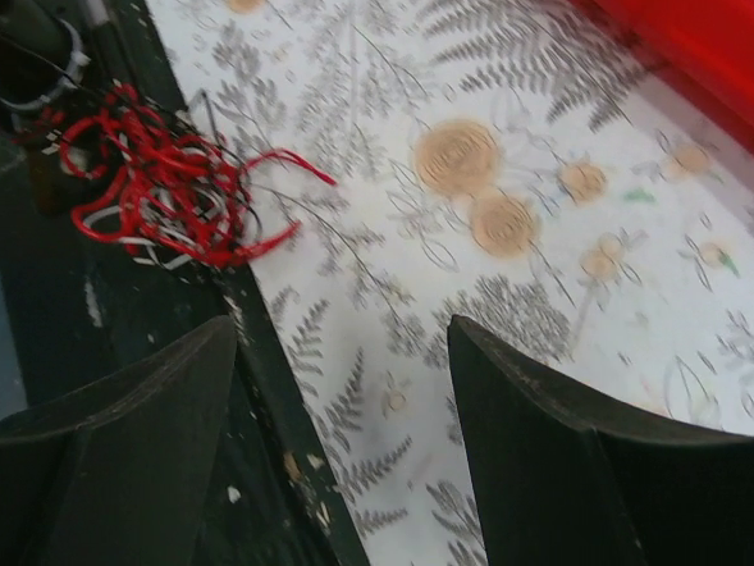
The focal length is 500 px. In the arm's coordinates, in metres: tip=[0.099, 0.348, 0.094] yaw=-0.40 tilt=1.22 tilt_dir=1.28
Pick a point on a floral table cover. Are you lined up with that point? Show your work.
Floral table cover: pixel (530, 188)
Spot straight below the gripper: (391, 364)
Error right in the image ≈ 0.066 m
Error up in the image ≈ 0.076 m
Image right, in the arm's axes = (cos(yaw), sin(yaw)) = (cos(-0.40), sin(-0.40)) = (0.921, -0.389)
Image up, in the arm's axes = (-sin(yaw), cos(yaw)) = (0.389, 0.921)
Move = error right × image right + error up × image up = 0.066 × (0.921, -0.389) + 0.076 × (0.389, 0.921) = (0.090, 0.044) m
Target = tip + move = (0.099, 0.348) + (0.090, 0.044) = (0.189, 0.392) m
Distance to move = √(0.090² + 0.044²) = 0.100 m
Lined up (within 0.02 m)? 0.100 ≥ 0.02, so no
